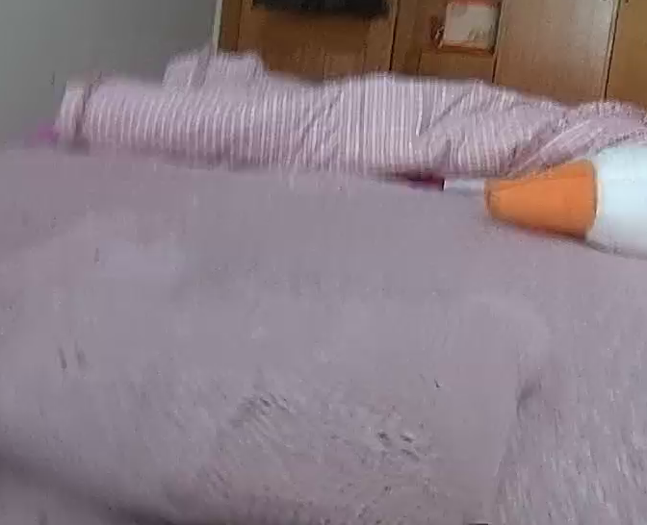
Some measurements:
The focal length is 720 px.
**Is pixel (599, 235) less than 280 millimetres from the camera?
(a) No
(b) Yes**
(a)

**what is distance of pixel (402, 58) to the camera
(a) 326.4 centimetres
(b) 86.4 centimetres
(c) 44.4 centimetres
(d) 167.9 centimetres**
(a)

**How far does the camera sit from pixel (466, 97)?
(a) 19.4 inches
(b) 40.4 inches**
(b)

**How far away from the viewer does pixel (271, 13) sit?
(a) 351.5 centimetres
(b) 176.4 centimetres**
(a)

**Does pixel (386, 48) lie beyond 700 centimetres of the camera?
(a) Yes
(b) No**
(b)

